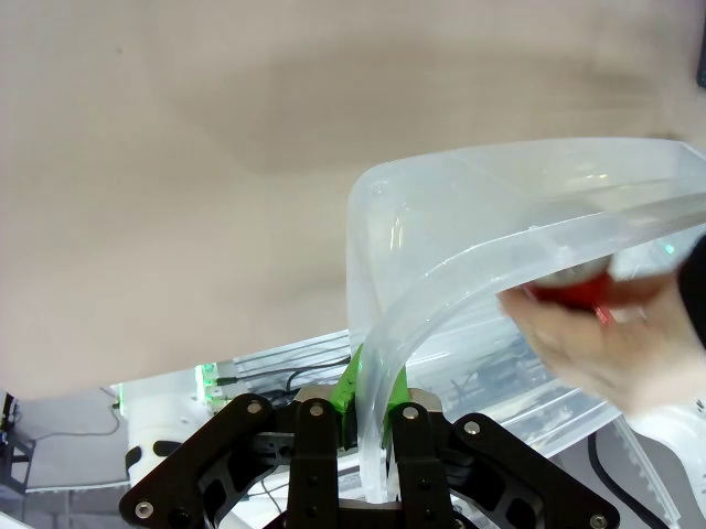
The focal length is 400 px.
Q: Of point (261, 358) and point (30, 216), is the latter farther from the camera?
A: No
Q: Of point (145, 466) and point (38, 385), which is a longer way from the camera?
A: Point (145, 466)
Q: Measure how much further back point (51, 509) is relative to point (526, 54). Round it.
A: 1.39 m
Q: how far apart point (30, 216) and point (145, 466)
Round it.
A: 0.35 m
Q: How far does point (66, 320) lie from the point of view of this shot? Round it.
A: 0.33 m
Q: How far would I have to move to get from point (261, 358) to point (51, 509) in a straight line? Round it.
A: 2.45 m
